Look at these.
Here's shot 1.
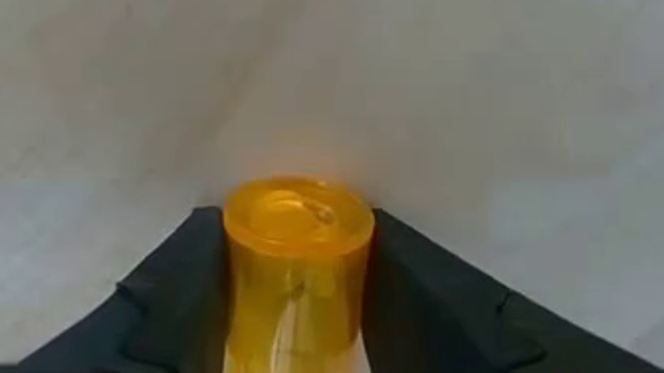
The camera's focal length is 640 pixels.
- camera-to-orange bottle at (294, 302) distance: 9 centimeters
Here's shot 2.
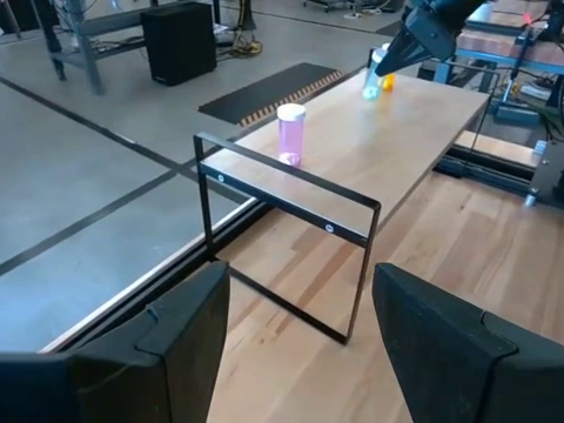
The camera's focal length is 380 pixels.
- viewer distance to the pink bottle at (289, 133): 37 centimeters
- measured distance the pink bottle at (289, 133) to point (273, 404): 26 centimeters
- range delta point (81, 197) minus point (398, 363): 197 centimeters
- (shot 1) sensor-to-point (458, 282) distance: 8 centimeters
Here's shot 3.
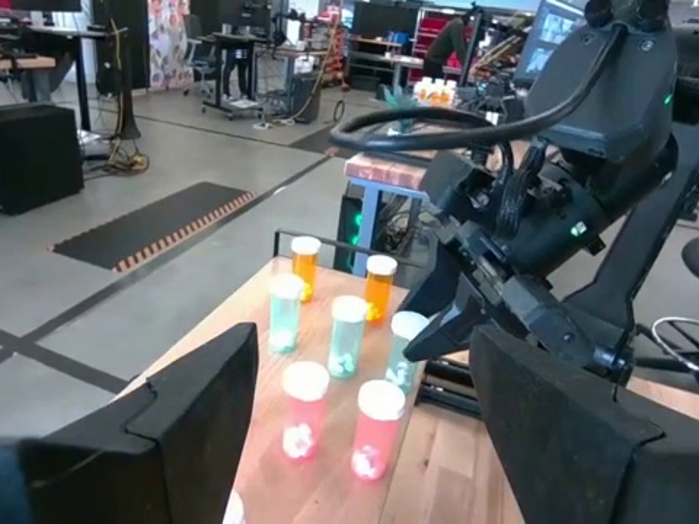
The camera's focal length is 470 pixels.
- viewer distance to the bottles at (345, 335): 36 centimeters
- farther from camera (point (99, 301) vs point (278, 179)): Point (278, 179)
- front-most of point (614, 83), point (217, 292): Point (614, 83)
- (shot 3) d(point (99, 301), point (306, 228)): 143 centimeters
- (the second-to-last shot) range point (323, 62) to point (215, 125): 175 centimeters
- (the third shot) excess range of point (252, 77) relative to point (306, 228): 267 centimeters
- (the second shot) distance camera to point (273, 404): 35 centimeters
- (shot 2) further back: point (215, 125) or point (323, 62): Point (323, 62)
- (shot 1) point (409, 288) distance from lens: 8 centimeters
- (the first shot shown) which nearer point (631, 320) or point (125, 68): Point (125, 68)
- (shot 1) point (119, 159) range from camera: 11 centimeters
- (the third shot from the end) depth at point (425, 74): 11 centimeters
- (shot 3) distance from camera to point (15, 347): 183 centimeters
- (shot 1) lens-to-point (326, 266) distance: 9 centimeters
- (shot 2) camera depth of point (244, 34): 467 centimeters
